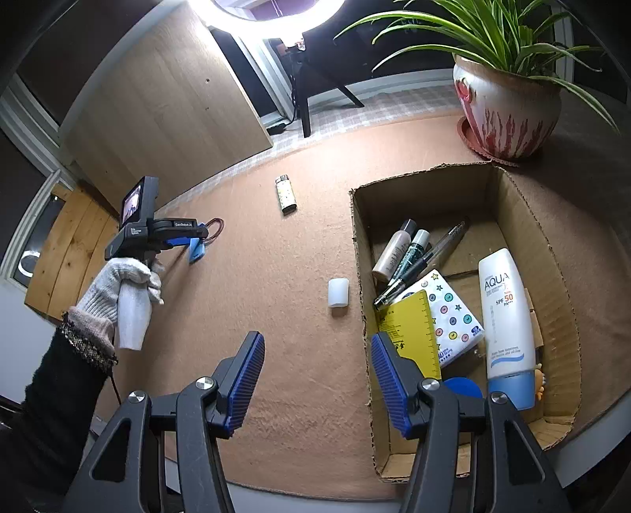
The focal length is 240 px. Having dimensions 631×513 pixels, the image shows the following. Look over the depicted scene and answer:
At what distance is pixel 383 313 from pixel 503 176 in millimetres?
187

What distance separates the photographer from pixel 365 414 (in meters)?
0.19

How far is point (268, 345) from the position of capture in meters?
0.26

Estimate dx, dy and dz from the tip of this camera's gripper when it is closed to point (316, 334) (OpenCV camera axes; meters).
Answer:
(-0.001, 0.027, 0.118)

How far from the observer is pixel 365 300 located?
188 millimetres

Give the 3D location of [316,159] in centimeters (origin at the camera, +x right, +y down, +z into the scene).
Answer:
(-0.1, -19.3, 38.0)

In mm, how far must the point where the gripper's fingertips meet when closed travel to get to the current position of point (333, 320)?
121

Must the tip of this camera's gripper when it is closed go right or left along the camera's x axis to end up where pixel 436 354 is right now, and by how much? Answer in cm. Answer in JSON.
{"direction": "right", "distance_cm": 9.2}

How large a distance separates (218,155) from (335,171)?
299 millimetres

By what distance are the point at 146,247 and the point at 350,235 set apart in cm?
26.3

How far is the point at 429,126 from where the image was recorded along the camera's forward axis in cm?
32.5

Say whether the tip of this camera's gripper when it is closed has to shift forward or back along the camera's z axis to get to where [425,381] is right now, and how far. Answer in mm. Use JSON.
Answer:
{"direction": "back", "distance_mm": 54}

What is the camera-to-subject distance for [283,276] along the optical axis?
0.30m

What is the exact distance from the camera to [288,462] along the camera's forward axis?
0.19 m

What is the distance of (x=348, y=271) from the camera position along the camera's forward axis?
26.6cm

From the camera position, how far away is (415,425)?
6.1 centimetres

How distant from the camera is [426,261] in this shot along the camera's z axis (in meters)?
0.21

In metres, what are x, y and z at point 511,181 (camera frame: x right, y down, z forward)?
(0.188, -0.089, 0.166)

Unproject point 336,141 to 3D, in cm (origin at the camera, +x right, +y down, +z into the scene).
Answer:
(3.5, -23.4, 38.5)

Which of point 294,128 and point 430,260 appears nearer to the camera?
point 430,260

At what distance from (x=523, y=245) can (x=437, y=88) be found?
0.45 m

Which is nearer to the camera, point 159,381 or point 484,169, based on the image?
point 484,169

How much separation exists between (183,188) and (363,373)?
1.932 feet

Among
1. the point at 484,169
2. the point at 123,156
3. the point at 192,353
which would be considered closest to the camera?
the point at 484,169

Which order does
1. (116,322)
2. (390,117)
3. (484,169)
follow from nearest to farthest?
(484,169) → (116,322) → (390,117)

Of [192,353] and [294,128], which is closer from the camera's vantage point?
[192,353]

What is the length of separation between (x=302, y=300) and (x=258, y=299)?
6.1cm
